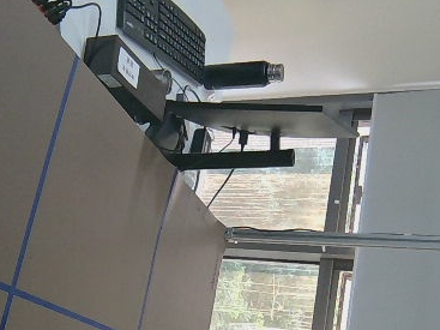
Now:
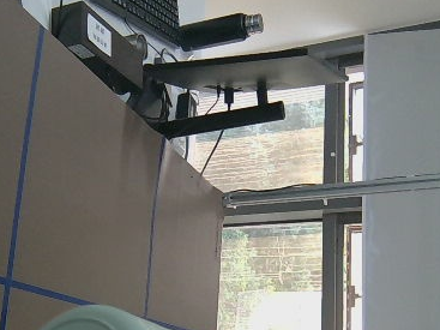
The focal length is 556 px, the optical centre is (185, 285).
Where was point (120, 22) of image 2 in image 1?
[149, 56]
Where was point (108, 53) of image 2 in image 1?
[134, 85]
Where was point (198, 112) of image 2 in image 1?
[212, 148]
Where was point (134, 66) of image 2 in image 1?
[157, 99]
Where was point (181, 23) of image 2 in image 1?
[206, 63]
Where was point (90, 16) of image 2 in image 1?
[122, 49]
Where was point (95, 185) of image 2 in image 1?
[106, 207]
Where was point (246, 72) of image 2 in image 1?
[262, 119]
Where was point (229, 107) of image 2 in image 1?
[242, 148]
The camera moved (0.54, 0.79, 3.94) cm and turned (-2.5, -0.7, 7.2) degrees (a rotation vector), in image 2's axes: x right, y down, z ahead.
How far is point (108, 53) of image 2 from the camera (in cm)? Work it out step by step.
Match in image 1: (134, 85)
Lens distortion: small
Corrected for the turn = (134, 85) rotated by (2.5, 0.7, -7.2) degrees = (113, 65)
Shift in y = 65 - 53 = 12 px
Pixels from centre = 65 - 285 = -220 px
Depth = (focal length · move down - pixels from centre · move ahead) / shift = (556 · 0.79 - (-220) · 3.94) / 12 = (439.24 - (-866.8)) / 12 = 1306.04 / 12 = 108.8 cm
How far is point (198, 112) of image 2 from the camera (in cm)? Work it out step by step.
Match in image 1: (212, 148)
Lens distortion: small
Corrected for the turn = (212, 148) rotated by (2.5, 0.7, -7.2) degrees = (200, 119)
Shift in y = 119 - 112 = 7 px, too small to triangulate
Depth by eye ≈ 155.0 cm
